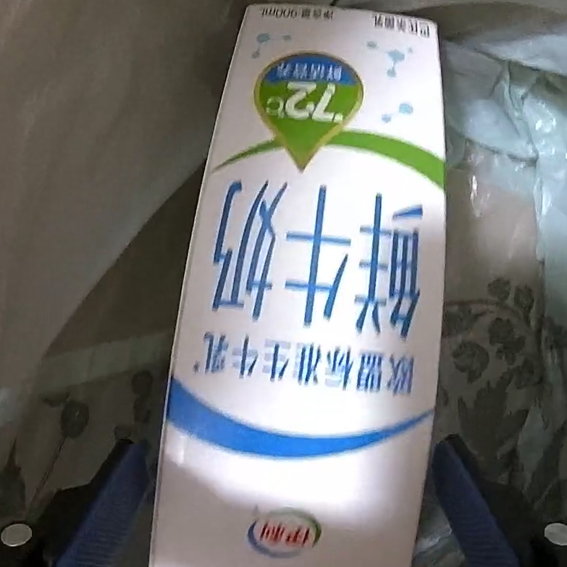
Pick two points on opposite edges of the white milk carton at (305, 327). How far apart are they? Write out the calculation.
True size ≈ 5.7 cm
Edges: (180, 312), (438, 344)
Size in the image = sqrt((438 - 180)^2 + (344 - 312)^2) = 260 px
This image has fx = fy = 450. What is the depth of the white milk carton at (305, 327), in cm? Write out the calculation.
Depth = focal length * true size / size in the image = 450 * 5.7 / 260 = 9.9 cm
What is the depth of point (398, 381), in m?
0.091
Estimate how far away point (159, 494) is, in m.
0.093
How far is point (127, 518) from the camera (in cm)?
9.6
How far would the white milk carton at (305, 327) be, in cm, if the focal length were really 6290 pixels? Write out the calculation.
Depth = focal length * true size / size in the image = 6290 * 5.7 / 260 = 137.9 cm
